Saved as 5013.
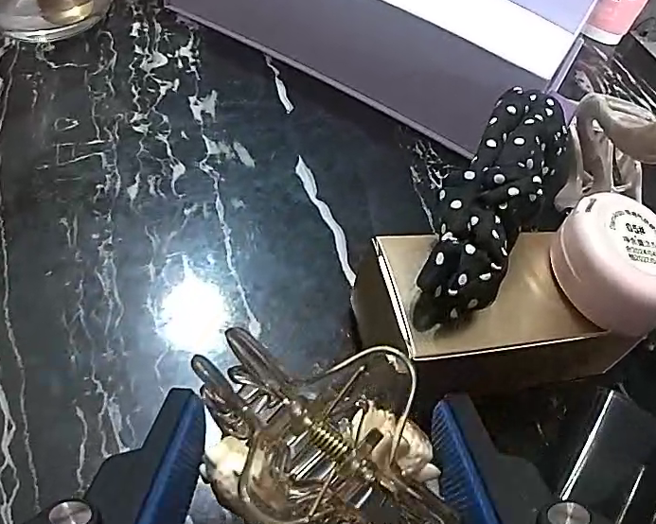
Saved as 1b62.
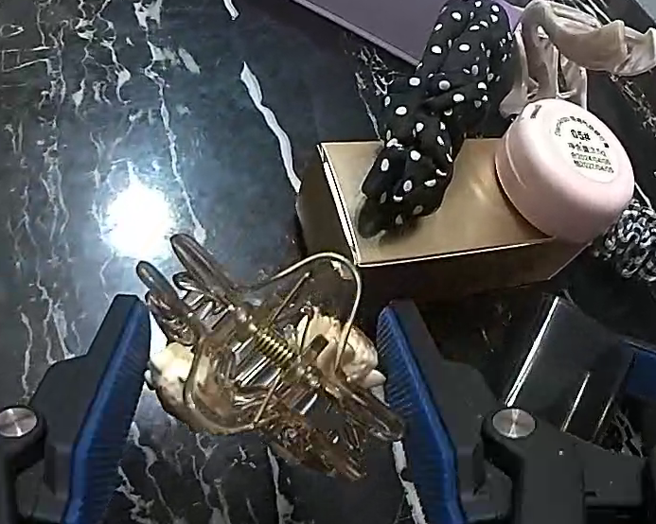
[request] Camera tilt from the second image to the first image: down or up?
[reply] Up
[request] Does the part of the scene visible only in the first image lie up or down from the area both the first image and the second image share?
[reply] Up
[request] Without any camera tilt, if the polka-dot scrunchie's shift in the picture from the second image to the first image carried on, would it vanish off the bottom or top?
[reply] Bottom
